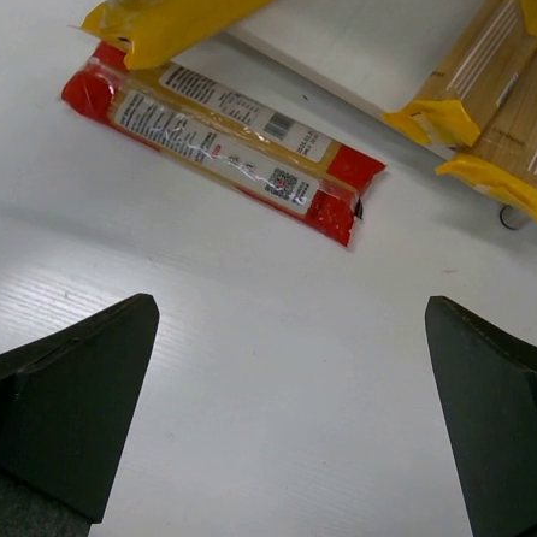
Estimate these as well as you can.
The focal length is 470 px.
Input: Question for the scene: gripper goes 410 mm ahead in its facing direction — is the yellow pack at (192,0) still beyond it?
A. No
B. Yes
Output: A
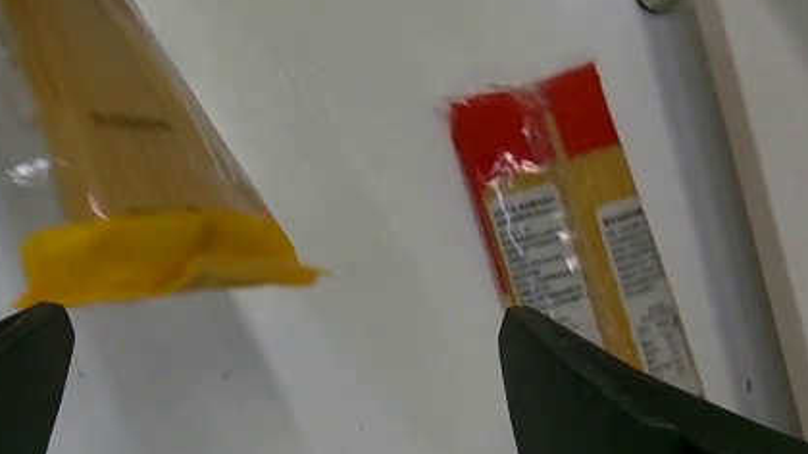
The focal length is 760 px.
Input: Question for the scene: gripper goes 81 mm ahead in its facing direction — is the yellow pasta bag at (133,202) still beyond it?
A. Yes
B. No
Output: B
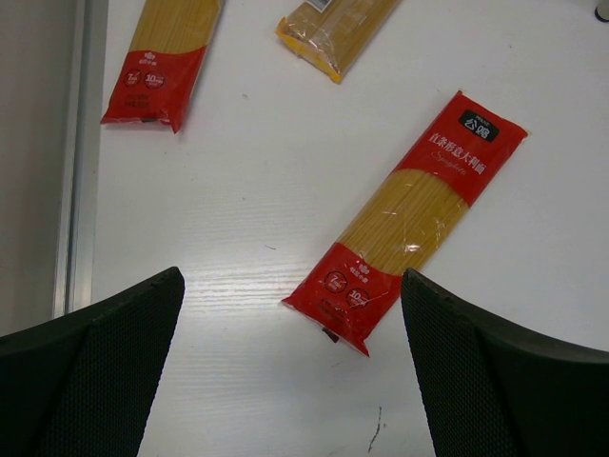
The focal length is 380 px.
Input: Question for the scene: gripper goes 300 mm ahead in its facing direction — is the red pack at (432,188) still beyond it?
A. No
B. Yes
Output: A
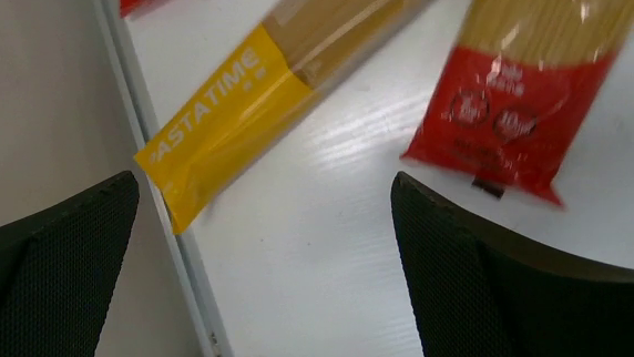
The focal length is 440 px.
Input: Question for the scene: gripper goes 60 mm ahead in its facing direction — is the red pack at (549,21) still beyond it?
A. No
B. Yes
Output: B
